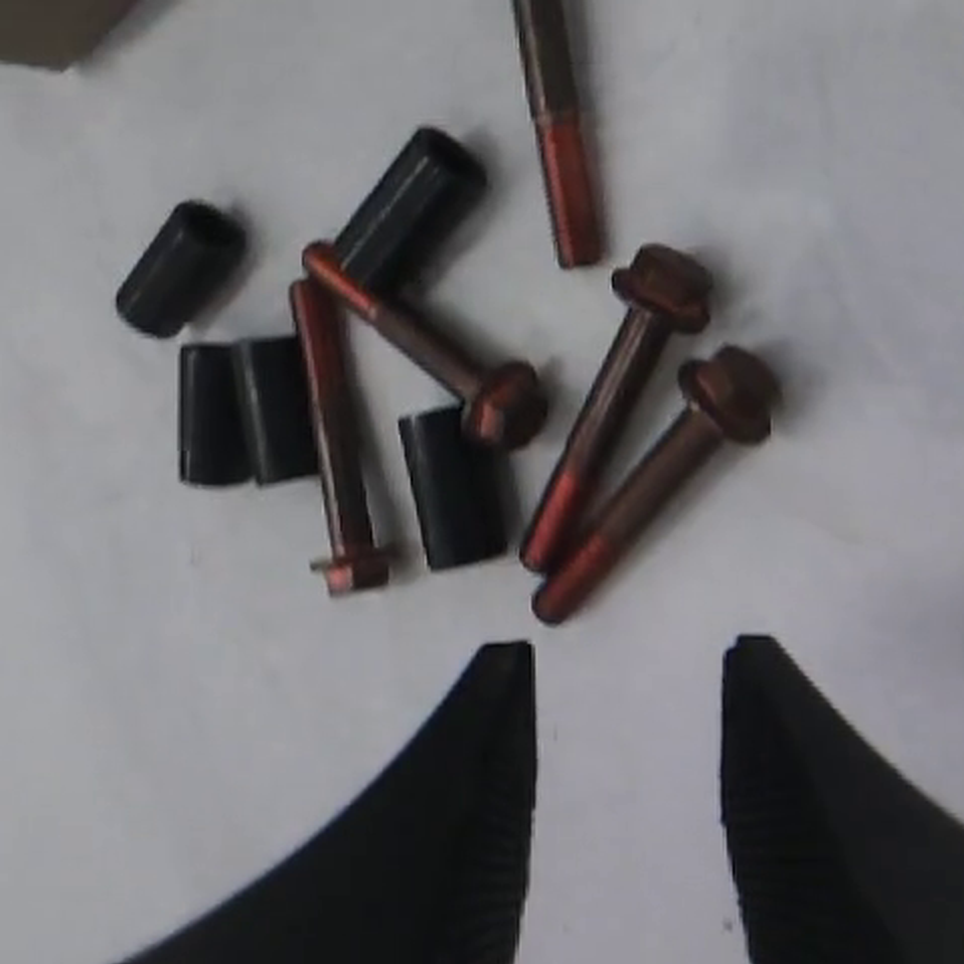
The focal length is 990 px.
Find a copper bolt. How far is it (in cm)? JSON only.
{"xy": [359, 564], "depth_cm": 21.7}
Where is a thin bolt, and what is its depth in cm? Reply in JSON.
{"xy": [564, 131], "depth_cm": 18.8}
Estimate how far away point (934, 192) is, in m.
0.16
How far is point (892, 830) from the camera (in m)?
0.08
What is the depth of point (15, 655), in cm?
30.1
